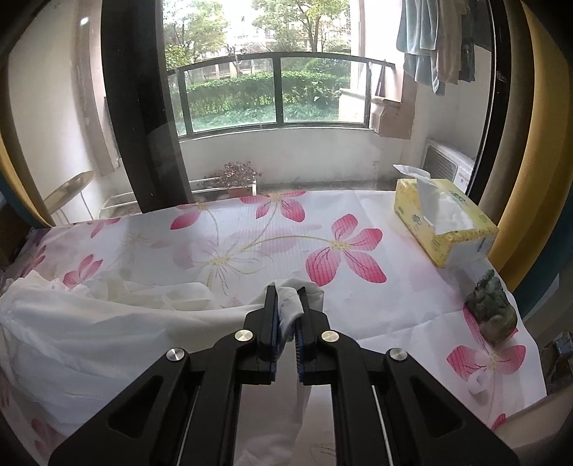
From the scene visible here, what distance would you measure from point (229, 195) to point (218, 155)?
0.347 metres

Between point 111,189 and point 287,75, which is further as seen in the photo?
point 111,189

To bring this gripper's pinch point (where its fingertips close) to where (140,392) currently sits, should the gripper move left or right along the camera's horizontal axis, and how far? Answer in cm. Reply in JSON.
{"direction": "left", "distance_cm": 4.3}

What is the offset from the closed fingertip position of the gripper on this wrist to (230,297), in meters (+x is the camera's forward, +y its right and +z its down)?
(0.064, -0.051, 0.018)

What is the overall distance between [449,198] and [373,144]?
5.692 feet

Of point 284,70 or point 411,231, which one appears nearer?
point 411,231

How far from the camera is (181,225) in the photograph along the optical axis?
11.19 inches

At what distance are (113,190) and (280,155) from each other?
160.4cm

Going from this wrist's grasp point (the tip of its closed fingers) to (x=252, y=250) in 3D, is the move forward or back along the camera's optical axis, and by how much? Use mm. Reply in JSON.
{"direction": "forward", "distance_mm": 109}

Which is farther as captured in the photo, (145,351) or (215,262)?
(215,262)

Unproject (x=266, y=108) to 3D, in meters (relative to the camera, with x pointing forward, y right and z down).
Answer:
(1.528, -0.148, -1.019)

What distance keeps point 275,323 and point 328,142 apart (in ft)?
5.835

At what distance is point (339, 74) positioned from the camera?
1367 mm

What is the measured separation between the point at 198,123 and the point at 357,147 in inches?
52.54

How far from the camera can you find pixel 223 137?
60.38 inches

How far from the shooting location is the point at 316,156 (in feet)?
5.601

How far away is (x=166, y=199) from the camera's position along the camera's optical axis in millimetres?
389

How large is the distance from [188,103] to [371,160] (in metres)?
1.613

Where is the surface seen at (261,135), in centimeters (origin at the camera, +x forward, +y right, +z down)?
(156.2, -17.9, -78.1)

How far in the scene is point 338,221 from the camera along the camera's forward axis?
0.864 ft

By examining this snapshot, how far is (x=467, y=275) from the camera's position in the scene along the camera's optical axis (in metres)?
0.174

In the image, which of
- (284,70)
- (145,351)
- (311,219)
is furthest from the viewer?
(284,70)

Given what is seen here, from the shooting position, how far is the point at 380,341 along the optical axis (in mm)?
148

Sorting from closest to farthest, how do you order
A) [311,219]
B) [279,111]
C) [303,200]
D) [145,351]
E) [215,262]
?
[145,351] → [215,262] → [311,219] → [303,200] → [279,111]

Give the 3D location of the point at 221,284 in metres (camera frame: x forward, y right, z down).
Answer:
(0.205, -0.062, 0.046)

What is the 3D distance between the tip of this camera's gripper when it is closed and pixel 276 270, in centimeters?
8.6

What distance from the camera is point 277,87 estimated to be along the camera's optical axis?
4.627 ft
